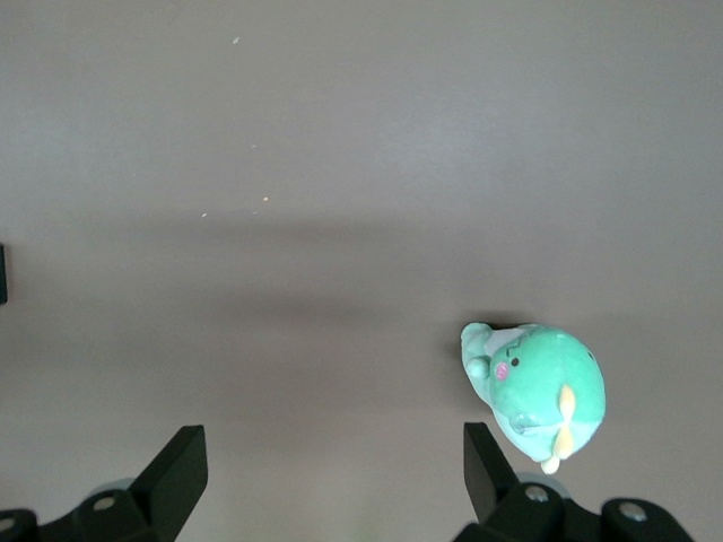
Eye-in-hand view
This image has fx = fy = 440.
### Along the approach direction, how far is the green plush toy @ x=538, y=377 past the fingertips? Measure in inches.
8.1

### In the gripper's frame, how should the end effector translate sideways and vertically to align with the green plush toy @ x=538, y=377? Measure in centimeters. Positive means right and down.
(+16.3, +5.5)

